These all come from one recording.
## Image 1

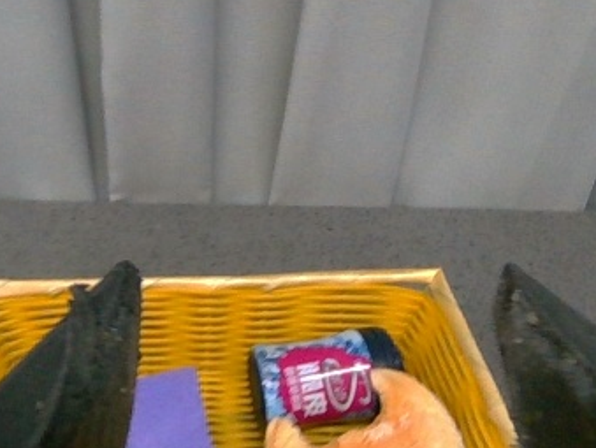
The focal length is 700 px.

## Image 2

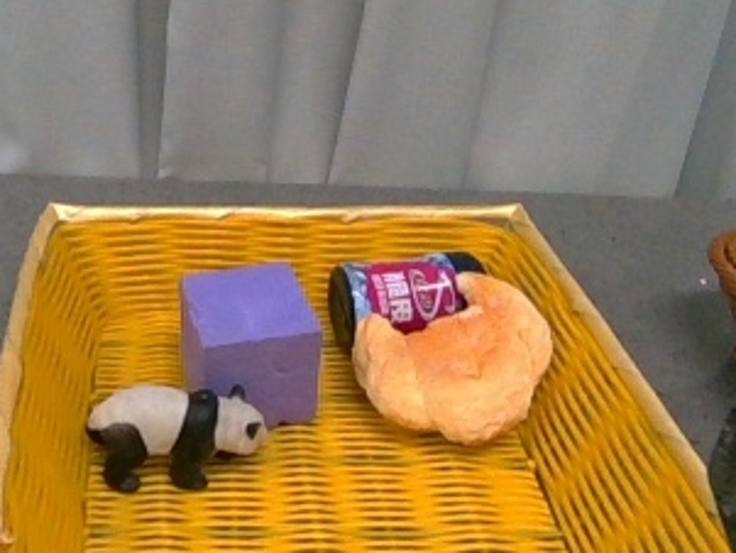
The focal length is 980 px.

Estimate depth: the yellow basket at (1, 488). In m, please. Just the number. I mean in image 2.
0.349

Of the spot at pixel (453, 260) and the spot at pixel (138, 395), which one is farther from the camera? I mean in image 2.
spot at pixel (453, 260)

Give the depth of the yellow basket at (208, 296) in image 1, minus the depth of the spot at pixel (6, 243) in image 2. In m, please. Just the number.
-0.201

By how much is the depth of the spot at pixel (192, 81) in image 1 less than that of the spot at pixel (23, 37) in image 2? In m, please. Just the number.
0.152

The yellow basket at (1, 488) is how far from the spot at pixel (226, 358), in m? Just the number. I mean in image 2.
0.127

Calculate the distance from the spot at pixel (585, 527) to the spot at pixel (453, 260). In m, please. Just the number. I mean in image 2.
0.160

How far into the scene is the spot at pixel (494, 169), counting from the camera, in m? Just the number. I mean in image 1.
0.560

